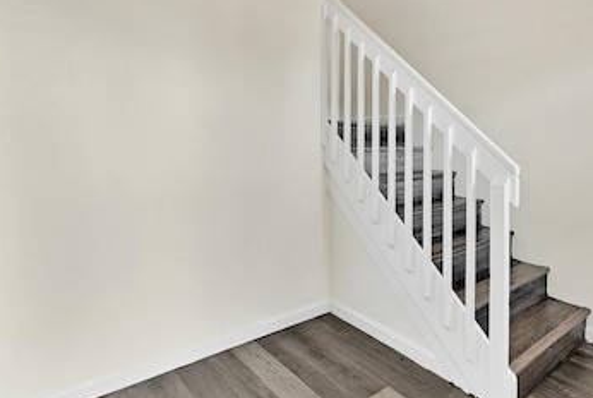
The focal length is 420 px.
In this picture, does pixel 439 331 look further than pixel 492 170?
Yes

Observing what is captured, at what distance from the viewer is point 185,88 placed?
2.26 meters

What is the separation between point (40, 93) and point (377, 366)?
2.06 metres

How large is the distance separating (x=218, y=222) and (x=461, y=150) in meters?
1.39

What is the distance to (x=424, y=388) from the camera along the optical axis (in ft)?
6.82

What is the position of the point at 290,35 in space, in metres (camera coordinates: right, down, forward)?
(-0.03, -1.05, 2.55)

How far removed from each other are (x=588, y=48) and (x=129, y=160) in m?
2.55

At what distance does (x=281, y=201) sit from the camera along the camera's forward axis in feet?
8.78

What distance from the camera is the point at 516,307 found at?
2317 mm

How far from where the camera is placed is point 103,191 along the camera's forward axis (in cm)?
214

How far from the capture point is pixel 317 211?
2.84m

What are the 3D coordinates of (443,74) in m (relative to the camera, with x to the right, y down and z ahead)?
(1.13, -0.96, 2.94)

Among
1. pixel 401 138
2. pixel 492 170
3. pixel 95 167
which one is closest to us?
pixel 492 170

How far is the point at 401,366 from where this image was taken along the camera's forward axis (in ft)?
7.47

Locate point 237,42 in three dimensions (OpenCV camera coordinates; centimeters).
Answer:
(-32, -91, 237)

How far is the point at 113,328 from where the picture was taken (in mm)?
2264

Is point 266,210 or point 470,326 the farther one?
point 266,210

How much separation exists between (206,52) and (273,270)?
1.35m

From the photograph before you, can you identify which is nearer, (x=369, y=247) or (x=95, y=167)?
(x=95, y=167)

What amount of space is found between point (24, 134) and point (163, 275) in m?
0.90

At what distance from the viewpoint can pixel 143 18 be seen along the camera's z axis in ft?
6.87

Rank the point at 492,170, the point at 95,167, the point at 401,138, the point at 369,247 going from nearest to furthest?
the point at 492,170 → the point at 95,167 → the point at 369,247 → the point at 401,138

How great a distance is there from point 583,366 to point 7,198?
2.83 metres
